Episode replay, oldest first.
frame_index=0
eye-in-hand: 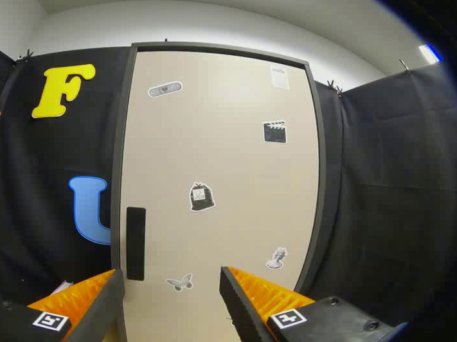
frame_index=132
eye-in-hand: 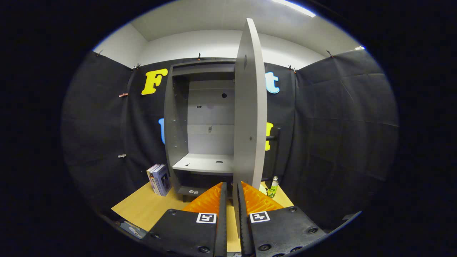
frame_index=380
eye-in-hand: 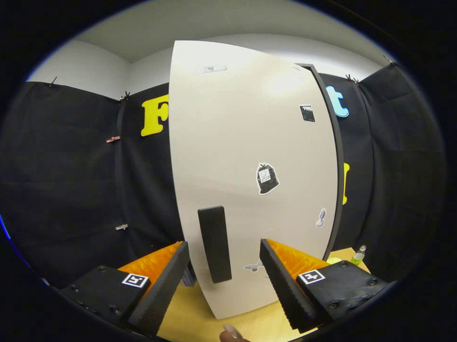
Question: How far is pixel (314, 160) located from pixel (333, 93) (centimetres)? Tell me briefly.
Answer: 84.1 centimetres

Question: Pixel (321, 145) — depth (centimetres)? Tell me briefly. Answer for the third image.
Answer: That's 28.4 centimetres.

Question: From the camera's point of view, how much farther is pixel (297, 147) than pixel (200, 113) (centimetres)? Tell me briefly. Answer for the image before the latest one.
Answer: Around 19.5 centimetres deeper.

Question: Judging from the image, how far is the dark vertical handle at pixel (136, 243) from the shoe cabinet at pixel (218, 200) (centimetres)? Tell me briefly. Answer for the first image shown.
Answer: Approximately 17.1 centimetres.

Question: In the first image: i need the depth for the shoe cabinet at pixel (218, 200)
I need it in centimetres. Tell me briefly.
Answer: 35.2 centimetres, roughly.

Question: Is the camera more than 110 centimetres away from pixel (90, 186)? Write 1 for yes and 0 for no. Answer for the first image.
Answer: 0

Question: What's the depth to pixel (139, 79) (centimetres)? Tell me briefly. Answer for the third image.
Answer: Depth: 85.8 centimetres.

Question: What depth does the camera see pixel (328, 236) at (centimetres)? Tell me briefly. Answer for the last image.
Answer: Around 30.1 centimetres.

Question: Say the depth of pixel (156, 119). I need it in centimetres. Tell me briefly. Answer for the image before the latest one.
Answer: About 85.7 centimetres.

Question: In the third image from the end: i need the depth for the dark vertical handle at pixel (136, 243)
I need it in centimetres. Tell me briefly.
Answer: The dark vertical handle at pixel (136, 243) sits about 32.1 centimetres away.

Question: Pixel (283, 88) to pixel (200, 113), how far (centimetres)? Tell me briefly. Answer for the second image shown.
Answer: roughly 81.9 centimetres

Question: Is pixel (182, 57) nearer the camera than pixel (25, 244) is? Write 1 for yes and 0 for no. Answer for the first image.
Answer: 1

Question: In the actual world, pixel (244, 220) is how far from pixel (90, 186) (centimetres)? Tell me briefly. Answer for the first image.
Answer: I get 62.9 centimetres.

